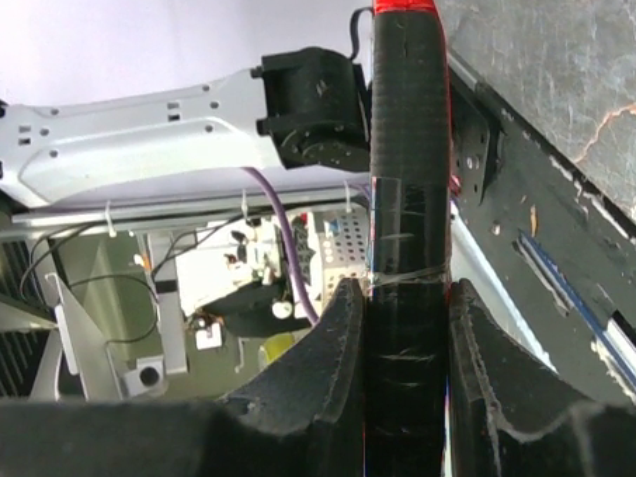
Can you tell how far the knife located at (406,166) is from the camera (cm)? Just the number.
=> 12.3
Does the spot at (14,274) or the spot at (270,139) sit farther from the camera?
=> spot at (14,274)
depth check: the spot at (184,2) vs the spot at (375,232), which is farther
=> spot at (184,2)
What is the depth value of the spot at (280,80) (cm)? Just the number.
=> 45.1
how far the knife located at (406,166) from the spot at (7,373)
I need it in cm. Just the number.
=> 461.2
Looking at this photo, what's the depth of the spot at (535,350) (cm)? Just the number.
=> 37.9
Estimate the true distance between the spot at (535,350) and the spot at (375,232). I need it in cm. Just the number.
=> 29.5
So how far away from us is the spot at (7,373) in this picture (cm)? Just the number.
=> 421.5
